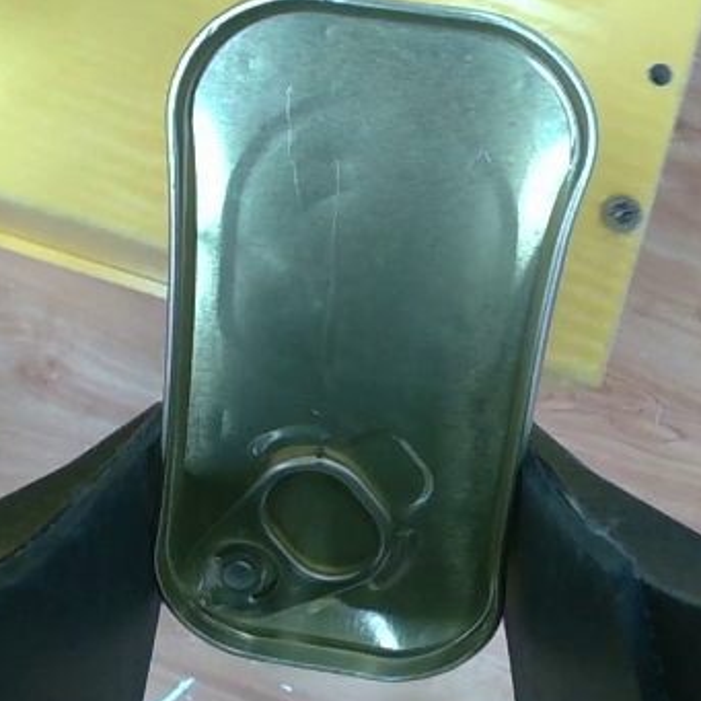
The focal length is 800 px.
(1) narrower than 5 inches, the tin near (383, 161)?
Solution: Yes.
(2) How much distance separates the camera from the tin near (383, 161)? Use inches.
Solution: 4.3 inches.
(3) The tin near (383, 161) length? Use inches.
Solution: 3.8 inches.
